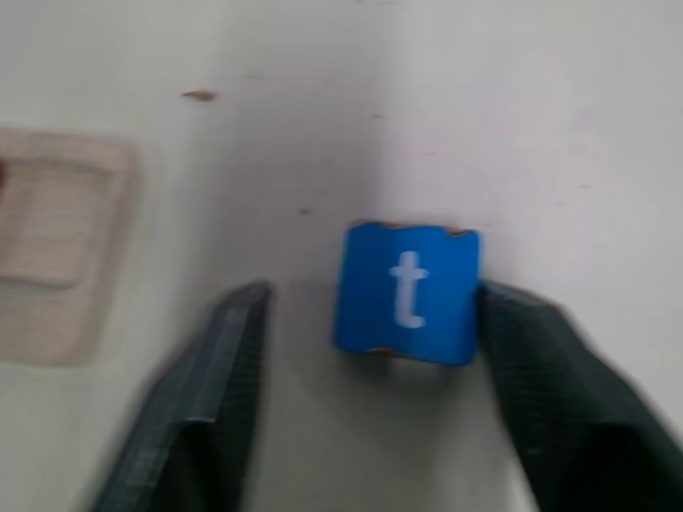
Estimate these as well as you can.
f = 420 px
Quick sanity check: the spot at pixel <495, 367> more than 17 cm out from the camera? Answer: no
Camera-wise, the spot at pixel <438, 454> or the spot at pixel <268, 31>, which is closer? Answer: the spot at pixel <438, 454>
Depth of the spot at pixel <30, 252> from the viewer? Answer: 11.1 cm
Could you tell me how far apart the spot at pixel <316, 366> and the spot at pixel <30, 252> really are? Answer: 8.2 cm
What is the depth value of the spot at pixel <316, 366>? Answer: 10.1 cm
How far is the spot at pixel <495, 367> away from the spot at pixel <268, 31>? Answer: 11.2 cm
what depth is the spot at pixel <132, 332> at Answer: 10.8 cm
